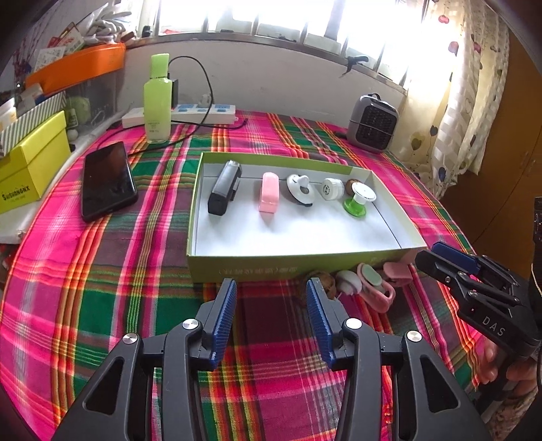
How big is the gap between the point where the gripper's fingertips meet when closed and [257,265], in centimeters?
2.0

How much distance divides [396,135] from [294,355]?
826mm

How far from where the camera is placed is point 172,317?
13.1 centimetres

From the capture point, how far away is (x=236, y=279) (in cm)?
15.6

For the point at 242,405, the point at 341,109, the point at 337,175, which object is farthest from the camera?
the point at 341,109

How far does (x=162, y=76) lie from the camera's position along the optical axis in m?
0.221

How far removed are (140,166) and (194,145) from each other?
0.317ft

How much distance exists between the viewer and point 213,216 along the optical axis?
7.95 inches

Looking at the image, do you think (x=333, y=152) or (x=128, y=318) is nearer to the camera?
(x=128, y=318)

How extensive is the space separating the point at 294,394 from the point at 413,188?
44.3cm

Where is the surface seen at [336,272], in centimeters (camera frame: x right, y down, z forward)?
(5.7, 3.6, 17.3)

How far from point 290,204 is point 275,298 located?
0.118 metres

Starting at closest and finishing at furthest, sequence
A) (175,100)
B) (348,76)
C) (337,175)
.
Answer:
(337,175)
(175,100)
(348,76)

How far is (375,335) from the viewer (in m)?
0.067

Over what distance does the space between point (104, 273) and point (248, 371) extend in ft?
0.467

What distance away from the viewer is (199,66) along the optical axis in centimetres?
41.7

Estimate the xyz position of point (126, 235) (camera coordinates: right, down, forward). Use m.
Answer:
(-0.139, 0.005, 0.167)

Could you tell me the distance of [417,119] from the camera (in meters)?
0.536

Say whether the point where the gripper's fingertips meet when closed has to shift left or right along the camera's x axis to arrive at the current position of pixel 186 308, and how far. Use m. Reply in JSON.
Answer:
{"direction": "left", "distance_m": 0.062}

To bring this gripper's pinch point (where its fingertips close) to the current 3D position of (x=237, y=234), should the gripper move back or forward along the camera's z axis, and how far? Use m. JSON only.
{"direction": "forward", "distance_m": 0.063}

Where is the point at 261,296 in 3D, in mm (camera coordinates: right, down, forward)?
(-7, 52, 158)

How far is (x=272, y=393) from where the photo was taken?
0.108m

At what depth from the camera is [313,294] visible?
9.9 cm

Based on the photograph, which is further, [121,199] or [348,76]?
[348,76]

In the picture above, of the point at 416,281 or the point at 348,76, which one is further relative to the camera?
the point at 348,76

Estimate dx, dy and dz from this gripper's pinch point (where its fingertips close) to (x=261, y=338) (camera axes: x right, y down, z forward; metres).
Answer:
(-0.007, 0.042, 0.005)

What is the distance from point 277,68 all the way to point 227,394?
26.52 inches
